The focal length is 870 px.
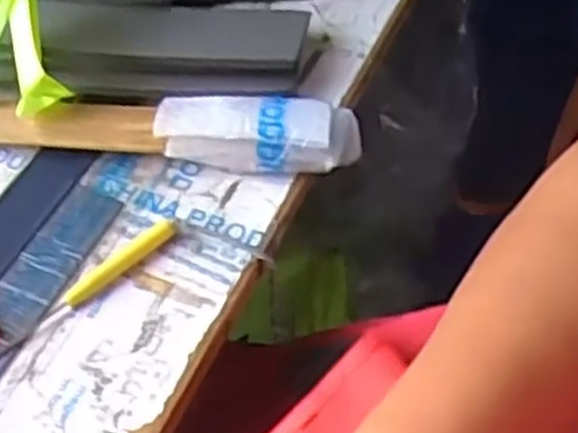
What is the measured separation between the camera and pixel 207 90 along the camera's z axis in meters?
0.555

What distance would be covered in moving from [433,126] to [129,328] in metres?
0.489

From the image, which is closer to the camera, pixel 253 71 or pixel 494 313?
pixel 494 313

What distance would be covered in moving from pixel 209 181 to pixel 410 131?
385 mm

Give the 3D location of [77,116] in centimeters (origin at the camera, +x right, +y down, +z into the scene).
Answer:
(-13.3, -6.3, 53.6)

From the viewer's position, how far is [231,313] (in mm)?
474

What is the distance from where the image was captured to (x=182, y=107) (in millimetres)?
528

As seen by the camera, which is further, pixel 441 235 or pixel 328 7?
pixel 441 235

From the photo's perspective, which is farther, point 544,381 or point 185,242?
point 185,242

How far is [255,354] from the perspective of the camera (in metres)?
0.563

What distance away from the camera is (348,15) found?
618 mm

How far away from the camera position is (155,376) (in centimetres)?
44.8

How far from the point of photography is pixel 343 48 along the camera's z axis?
1.958 ft

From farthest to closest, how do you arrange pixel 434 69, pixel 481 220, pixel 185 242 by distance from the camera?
1. pixel 481 220
2. pixel 434 69
3. pixel 185 242

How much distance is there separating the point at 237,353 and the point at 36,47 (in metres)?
0.234

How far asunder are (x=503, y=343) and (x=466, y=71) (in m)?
0.605

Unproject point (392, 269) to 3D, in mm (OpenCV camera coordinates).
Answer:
(124, 63, 1067)

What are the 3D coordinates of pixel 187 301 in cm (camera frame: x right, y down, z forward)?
(-5.6, 4.7, 47.5)

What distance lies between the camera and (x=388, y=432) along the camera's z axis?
286 millimetres

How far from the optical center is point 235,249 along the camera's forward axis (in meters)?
0.496

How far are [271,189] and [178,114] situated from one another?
0.073m

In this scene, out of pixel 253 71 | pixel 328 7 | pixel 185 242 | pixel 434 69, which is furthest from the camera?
pixel 434 69

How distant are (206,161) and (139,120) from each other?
0.049 m
